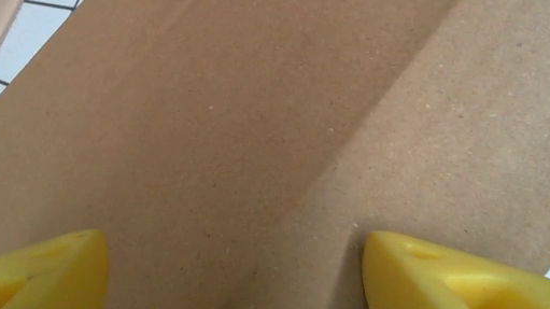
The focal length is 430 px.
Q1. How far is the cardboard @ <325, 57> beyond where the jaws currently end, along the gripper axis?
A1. around 4.7cm

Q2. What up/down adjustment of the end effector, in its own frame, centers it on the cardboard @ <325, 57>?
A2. up 2.8cm

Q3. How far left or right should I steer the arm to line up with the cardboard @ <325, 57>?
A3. right 2.6cm

